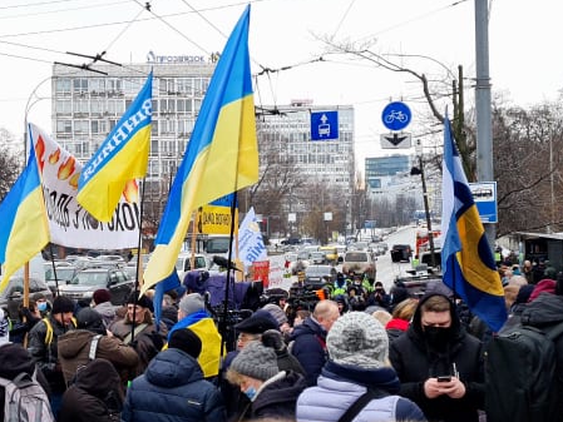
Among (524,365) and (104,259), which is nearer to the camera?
(524,365)

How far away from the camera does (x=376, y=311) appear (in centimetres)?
922

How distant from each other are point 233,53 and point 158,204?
2421 inches

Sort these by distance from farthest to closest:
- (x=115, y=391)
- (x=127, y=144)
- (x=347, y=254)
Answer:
(x=347, y=254), (x=127, y=144), (x=115, y=391)

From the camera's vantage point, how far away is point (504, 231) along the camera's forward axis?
44.4 m

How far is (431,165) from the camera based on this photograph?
36270 millimetres

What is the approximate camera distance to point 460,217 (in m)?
7.51

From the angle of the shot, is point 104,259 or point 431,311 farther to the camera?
point 104,259

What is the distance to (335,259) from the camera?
134ft

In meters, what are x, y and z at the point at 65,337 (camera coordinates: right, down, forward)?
(-1.79, 1.06, 7.45)

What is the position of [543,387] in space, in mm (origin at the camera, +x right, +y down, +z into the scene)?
(1312, 897, 4821)

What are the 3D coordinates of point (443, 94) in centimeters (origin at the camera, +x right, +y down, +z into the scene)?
(408, -298, 2416)

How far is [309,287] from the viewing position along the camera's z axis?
1888 centimetres

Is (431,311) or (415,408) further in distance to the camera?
(431,311)

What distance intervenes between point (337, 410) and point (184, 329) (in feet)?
7.23

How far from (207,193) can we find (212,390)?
5.23ft

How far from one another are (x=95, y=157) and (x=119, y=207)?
2.28m

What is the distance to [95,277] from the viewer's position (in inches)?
1005

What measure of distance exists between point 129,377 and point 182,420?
2043 millimetres

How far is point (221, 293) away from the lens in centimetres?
1411

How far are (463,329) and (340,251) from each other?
56454mm

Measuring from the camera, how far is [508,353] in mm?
4898

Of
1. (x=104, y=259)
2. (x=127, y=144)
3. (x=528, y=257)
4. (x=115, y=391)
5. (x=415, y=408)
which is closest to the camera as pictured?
(x=415, y=408)
